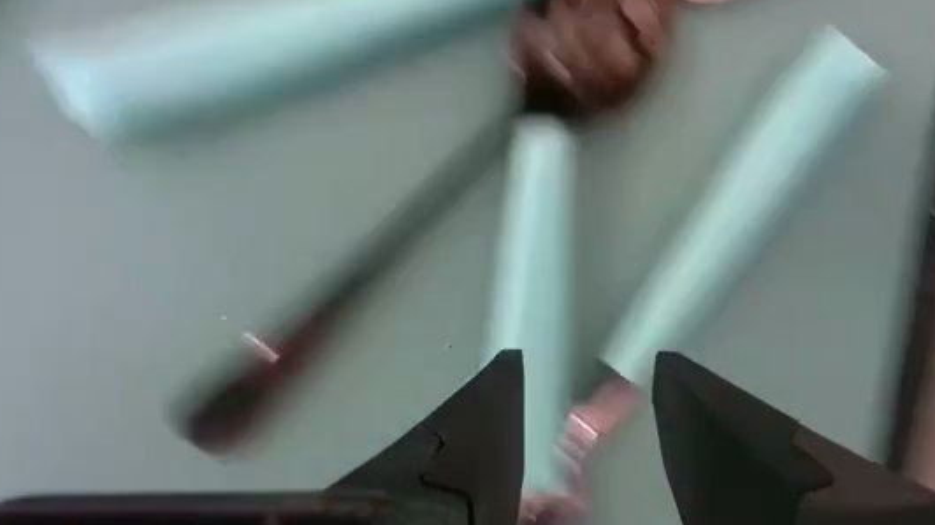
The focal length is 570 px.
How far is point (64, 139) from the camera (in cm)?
13.2
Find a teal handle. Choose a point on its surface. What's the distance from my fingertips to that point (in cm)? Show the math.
Where the fingertips would meet: pixel (593, 375), depth ≈ 11.0 cm
Teal handle: pixel (529, 316), depth ≈ 14.9 cm
Forward = object depth − fingertip depth = 14.9 − 11.0 = 3.9 cm
Right of the fingertips ≈ -1.3 cm
Down from the fingertips ≈ -0.8 cm
Straight-line distance = √(forward² + right² + down²) = √(3.9² + (-1.3)² + (-0.8)²) = 4.2 cm
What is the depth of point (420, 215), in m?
0.148
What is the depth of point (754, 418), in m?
0.076
